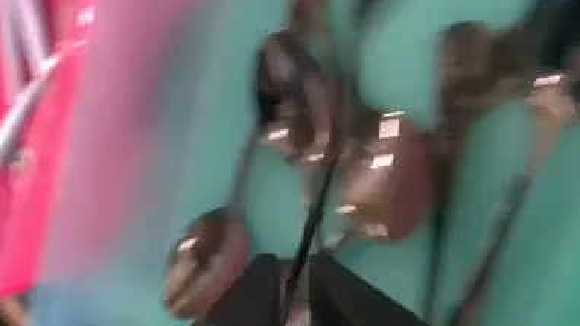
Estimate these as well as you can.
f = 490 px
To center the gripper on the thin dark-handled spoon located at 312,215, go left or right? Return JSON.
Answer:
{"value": "right"}
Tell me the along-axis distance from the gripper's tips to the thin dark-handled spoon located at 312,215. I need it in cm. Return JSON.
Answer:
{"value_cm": 9.6}
